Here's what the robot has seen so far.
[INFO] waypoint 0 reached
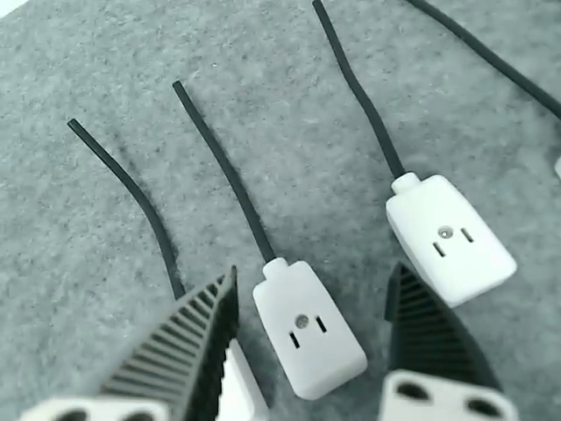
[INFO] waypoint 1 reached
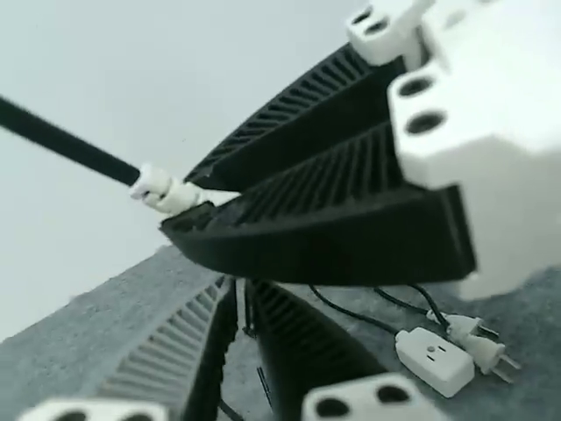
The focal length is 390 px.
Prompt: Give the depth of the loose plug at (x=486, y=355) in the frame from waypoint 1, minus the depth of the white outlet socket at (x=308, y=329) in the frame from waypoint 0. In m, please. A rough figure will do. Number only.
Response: 0.13

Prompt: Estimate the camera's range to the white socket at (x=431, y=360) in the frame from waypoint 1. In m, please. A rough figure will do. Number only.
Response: 0.29

